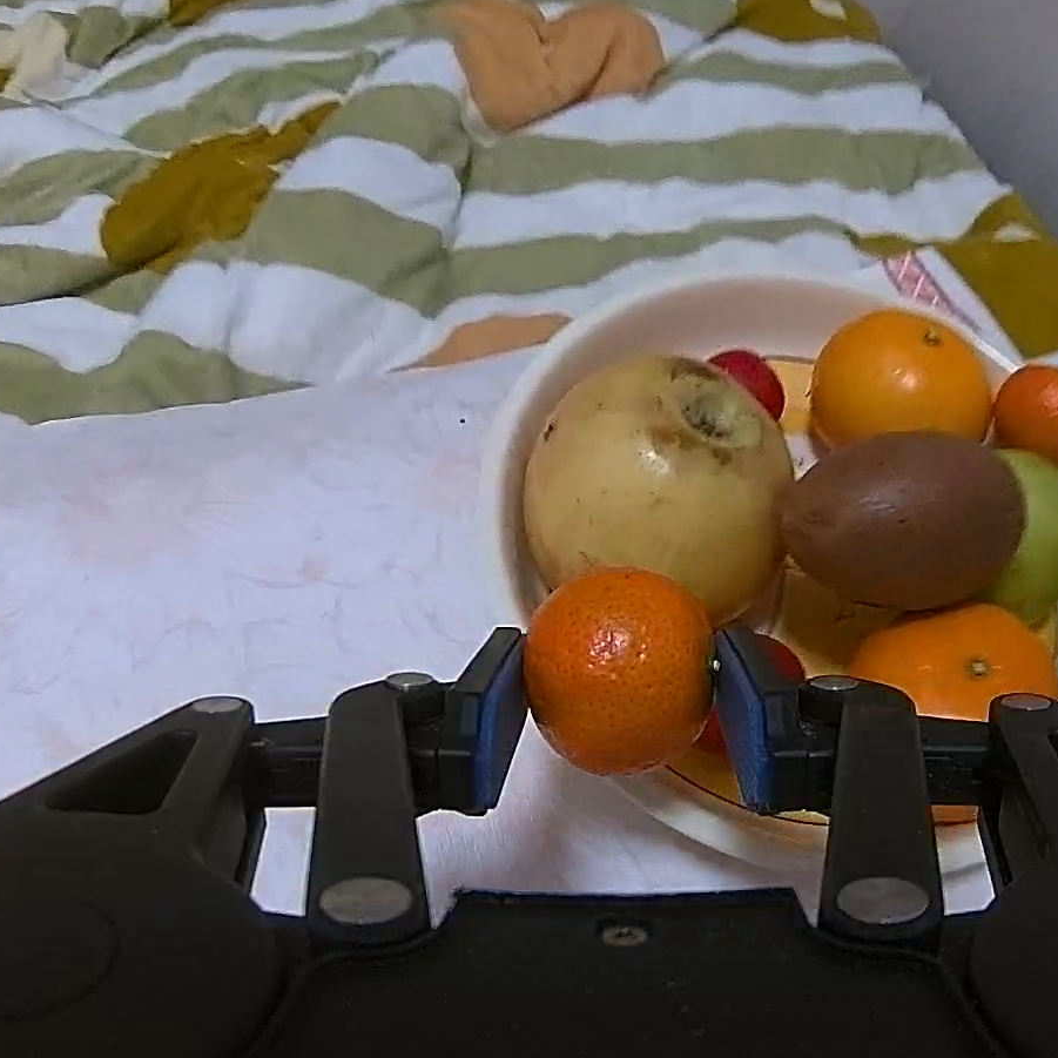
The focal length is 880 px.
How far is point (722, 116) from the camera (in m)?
0.747
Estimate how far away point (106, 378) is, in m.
0.456
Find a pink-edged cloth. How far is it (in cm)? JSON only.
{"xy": [98, 524], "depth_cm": 23.9}
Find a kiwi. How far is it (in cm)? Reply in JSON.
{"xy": [902, 518], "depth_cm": 18.9}
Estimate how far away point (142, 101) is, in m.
0.682
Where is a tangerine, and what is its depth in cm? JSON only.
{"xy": [620, 671], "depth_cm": 13.4}
